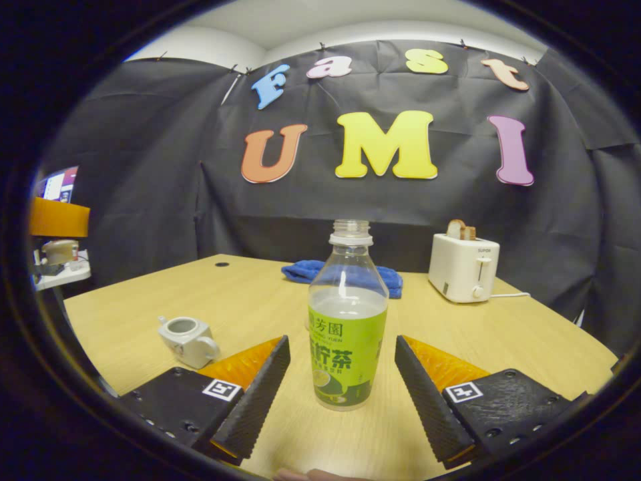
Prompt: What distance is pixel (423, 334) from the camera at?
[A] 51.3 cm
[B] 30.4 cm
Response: B

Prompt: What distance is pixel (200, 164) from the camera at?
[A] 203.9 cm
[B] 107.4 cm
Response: B

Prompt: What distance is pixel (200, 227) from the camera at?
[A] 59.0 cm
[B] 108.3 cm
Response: B

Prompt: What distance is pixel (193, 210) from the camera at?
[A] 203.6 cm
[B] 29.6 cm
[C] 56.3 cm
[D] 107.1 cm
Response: D

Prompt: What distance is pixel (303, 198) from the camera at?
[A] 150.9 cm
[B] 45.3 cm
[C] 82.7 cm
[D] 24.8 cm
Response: C

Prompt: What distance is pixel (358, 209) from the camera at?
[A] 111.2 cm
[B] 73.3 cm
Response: B

